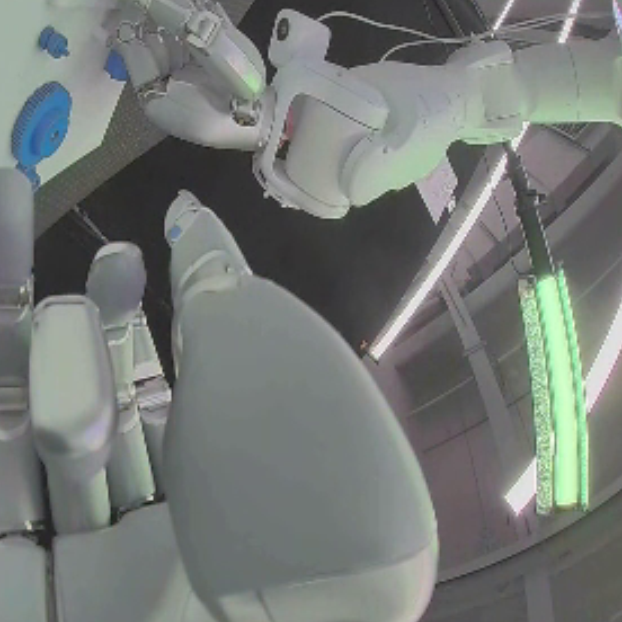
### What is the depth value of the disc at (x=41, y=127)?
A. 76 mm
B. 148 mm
B

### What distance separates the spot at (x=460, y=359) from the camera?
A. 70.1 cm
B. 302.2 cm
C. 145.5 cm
B

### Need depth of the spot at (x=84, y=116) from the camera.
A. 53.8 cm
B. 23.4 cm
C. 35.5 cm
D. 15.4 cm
B

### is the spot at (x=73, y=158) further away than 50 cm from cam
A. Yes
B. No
B

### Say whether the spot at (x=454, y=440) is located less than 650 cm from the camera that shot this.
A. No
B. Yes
B

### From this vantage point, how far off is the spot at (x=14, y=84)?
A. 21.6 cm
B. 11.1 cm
B

